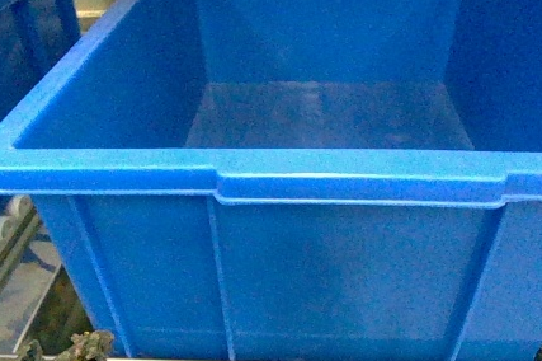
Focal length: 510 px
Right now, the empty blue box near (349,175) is twelve centimetres from the gripper tips.
